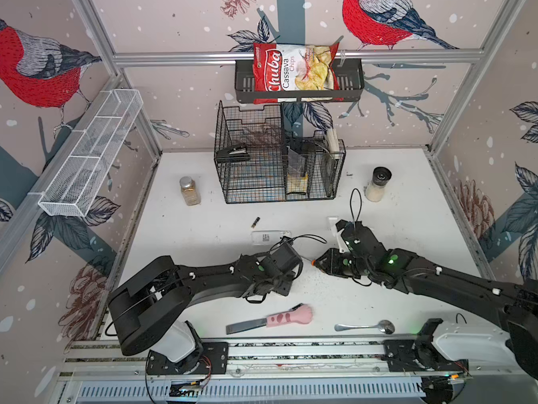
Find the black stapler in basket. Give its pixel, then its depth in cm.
(231, 154), 91.1 cm
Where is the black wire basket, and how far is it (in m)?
(251, 157), 0.895 m
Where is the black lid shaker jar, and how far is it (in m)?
(375, 191), 1.037 m
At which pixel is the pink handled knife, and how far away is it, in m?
(301, 313), 0.801 m
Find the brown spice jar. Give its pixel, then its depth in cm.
(188, 187), 99.2 cm
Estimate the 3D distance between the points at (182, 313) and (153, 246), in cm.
56.8
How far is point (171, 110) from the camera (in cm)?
112.3
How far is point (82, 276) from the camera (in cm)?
82.3
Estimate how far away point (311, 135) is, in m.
1.22
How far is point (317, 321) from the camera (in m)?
0.81
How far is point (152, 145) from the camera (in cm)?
121.8
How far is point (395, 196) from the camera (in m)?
1.08
